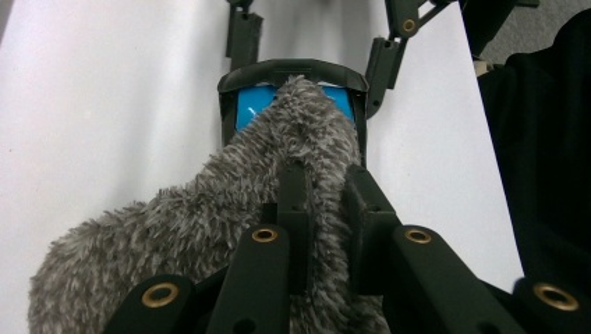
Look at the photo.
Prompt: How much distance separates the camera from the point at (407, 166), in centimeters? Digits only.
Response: 16.4

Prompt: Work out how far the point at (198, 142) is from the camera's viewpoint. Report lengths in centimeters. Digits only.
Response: 16.1

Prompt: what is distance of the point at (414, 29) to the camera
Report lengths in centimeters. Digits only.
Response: 13.9

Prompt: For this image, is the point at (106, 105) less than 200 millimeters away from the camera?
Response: yes

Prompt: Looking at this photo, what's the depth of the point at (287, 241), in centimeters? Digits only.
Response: 6.8

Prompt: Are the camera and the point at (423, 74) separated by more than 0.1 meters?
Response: yes

